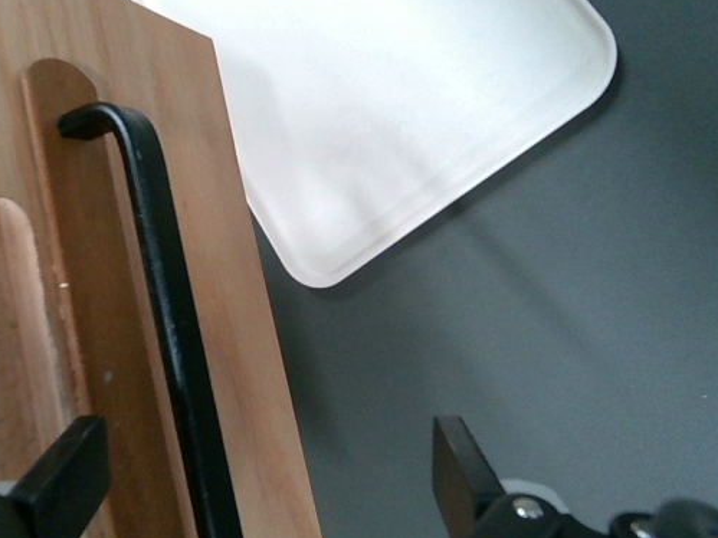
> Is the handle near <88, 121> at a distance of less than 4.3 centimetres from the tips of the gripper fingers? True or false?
false
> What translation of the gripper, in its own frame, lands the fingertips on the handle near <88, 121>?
left 5.4 centimetres, up 8.6 centimetres, forward 2.4 centimetres
